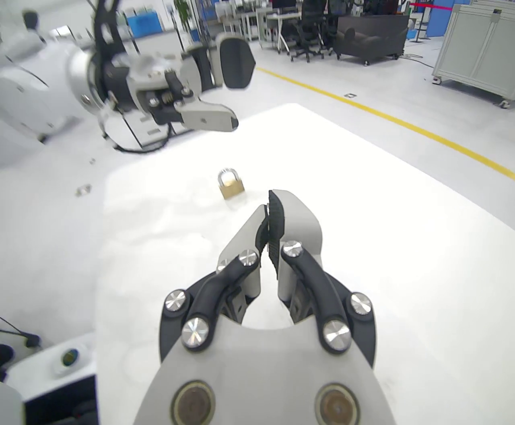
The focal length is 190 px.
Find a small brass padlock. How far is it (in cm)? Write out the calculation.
Pixel: (231, 186)
Edges: (219, 186), (240, 178)
Apparent span = √((240 − 219)² + (186 − 178)²) = 22 px
True span ≈ 4.4 cm
Distance from the camera = focal length × true span ÷ apparent span = 190 × 4.4 ÷ 22 = 38.0 cm
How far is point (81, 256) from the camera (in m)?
1.142
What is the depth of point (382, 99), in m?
2.082
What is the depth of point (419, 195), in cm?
31.6
